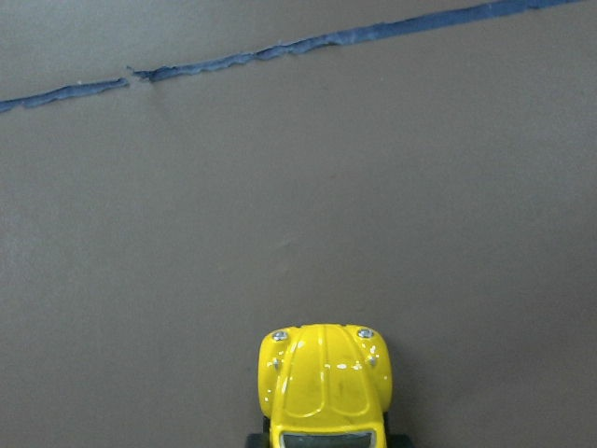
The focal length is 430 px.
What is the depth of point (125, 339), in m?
0.185
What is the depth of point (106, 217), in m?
0.203
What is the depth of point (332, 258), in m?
0.187
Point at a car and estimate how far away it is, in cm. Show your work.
Pixel: (324, 373)
Edge pixels: (257, 385), (392, 385)
Apparent size = 392 − 257 = 135 px
Real size ≈ 4.4 cm
Distance = focal length × real size ÷ apparent size = 430 × 4.4 ÷ 135 = 14.0 cm
